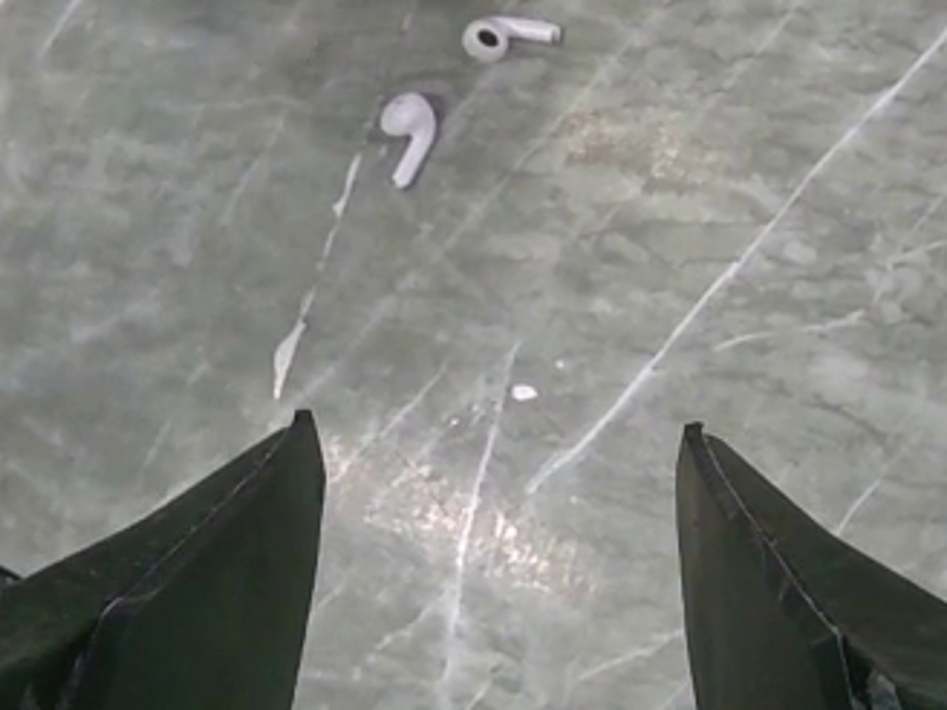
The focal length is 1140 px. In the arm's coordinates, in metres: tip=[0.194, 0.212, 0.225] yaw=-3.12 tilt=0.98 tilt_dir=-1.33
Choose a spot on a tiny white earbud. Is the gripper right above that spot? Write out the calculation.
Tiny white earbud: pixel (408, 119)
Where the gripper would land: (733, 424)
Gap right in the image: about -0.106 m
Gap up in the image: about 0.100 m
Image right, in the arm's axes = (cos(yaw), sin(yaw)) = (cos(-3.12), sin(-3.12)) = (-1.000, -0.022)
Image up, in the arm's axes = (-sin(yaw), cos(yaw)) = (0.022, -1.000)
Move = gap right * image right + gap up * image up = -0.106 * (-1.000, -0.022) + 0.100 * (0.022, -1.000) = (0.108, -0.098) m
Goal = tip + move = (0.194, 0.212) + (0.108, -0.098) = (0.302, 0.114) m
Length of the move = sqrt(0.108^2 + (-0.098)^2) = 0.146 m
Lined up (within 0.02 m)? 0.146 >= 0.02, so no
